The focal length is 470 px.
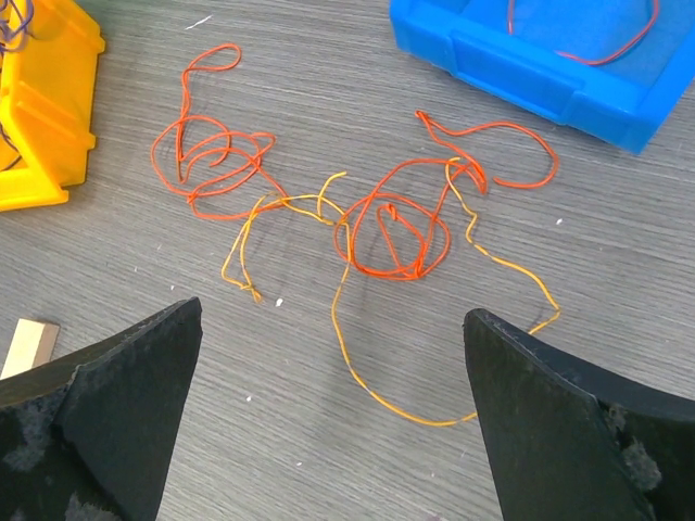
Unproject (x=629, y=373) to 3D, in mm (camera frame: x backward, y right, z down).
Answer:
(-243, 145, 59)

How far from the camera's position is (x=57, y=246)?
357 mm

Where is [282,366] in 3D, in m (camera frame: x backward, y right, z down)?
(-0.290, -0.040, 0.066)

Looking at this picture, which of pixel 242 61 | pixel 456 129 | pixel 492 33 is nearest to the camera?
pixel 492 33

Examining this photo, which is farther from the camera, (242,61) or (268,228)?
(242,61)

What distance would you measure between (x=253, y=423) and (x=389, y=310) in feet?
0.35

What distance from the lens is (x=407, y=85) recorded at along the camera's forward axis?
313 mm

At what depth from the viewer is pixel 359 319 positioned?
11.20 inches

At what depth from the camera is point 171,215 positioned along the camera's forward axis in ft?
1.10

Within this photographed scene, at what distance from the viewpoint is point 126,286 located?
0.33 metres

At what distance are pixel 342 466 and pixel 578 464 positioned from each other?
8.26 inches

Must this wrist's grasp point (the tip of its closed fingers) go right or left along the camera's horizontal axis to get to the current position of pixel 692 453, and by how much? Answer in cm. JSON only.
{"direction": "right", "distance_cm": 4.6}

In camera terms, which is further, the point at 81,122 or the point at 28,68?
the point at 81,122

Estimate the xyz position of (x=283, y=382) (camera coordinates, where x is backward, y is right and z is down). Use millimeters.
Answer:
(-287, -39, 75)

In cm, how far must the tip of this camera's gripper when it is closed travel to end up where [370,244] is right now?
14.8

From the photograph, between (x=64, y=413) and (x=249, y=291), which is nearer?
(x=64, y=413)

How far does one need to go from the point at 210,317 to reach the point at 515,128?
22.8cm

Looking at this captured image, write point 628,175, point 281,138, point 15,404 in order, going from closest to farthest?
point 15,404 < point 628,175 < point 281,138

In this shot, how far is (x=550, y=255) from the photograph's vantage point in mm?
266

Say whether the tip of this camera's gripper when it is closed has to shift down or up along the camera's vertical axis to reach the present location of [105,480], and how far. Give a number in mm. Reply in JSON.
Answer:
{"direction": "down", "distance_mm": 25}

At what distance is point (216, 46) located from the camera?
362 millimetres

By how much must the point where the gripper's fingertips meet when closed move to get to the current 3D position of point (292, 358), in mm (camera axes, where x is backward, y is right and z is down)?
(-140, -28, 43)

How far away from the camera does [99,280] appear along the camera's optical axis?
33.9 centimetres

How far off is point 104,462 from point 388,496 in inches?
8.04

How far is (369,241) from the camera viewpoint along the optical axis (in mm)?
294

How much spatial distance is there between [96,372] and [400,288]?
0.692 feet

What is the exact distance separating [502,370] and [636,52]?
0.26 meters
